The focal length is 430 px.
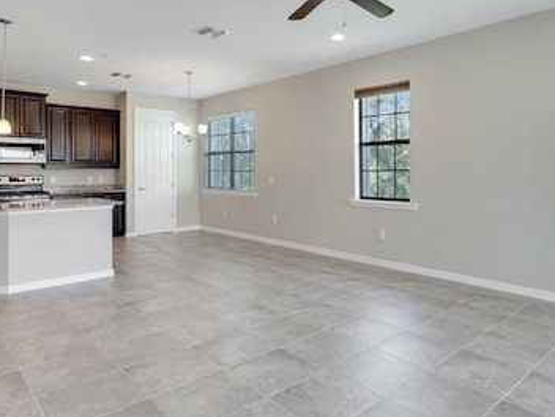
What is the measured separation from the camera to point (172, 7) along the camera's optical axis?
3.88 meters

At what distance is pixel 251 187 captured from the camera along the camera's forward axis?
26.3 feet

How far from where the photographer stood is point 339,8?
3.78m

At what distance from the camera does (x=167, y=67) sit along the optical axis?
20.5 feet

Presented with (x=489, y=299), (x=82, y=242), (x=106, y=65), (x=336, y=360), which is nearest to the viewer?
(x=336, y=360)

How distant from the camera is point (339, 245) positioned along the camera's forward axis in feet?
20.0

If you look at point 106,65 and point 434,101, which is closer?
point 434,101

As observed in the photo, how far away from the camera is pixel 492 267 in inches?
171

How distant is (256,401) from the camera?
248cm

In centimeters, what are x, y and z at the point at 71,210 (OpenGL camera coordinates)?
(-228, 0, -511)

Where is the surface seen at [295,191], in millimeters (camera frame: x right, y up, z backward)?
(320, 287, -6797)

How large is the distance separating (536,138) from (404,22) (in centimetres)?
174

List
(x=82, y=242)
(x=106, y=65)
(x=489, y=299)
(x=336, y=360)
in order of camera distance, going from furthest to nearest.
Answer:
(x=106, y=65) > (x=82, y=242) > (x=489, y=299) > (x=336, y=360)

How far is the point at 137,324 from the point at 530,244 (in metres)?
3.66

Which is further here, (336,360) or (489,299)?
(489,299)

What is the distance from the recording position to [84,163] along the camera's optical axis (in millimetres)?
8158

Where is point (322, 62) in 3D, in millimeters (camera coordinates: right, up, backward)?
(650, 2065, -5820)

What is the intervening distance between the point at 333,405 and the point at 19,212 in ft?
12.8

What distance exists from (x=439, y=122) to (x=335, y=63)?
191 centimetres

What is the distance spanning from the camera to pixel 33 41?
5102mm

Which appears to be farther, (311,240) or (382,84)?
(311,240)

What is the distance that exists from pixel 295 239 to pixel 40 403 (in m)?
4.60

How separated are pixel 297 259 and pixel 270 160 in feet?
6.56
